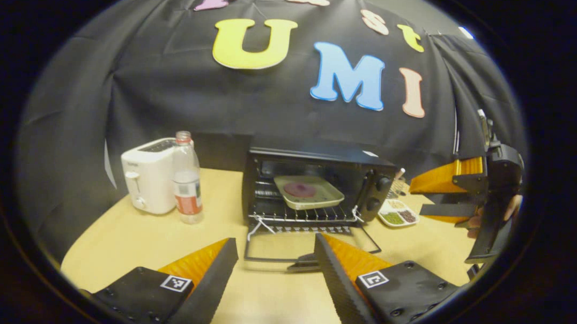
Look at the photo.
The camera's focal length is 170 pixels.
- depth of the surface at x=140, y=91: 473 millimeters
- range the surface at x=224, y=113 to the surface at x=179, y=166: 380 millimeters
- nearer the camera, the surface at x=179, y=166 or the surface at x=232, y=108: the surface at x=179, y=166
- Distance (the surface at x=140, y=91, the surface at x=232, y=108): 453 millimeters
